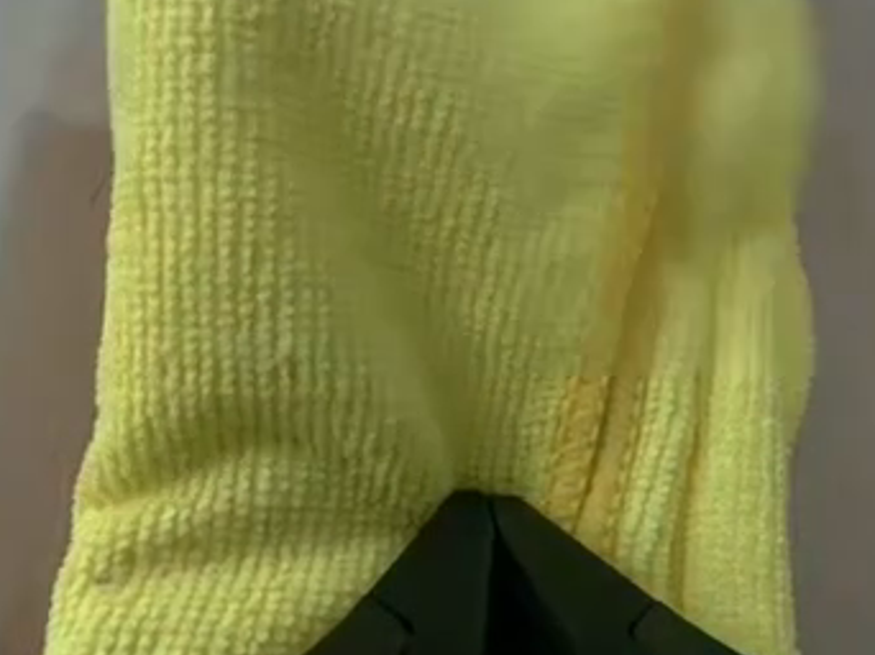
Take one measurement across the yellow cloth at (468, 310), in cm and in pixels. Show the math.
True size ~ 9.6 cm
Edge pixels: (106, 310), (807, 310)
Apparent size = 807 - 106 = 701 px
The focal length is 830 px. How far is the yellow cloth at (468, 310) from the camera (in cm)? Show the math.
Depth = focal length * true size / apparent size = 830 * 9.6 / 701 = 11.4 cm
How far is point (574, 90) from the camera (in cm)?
11.9
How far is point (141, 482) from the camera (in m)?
0.099
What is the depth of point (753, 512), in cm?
10.9
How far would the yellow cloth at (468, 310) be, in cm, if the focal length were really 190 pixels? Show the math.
Depth = focal length * true size / apparent size = 190 * 9.6 / 701 = 2.6 cm
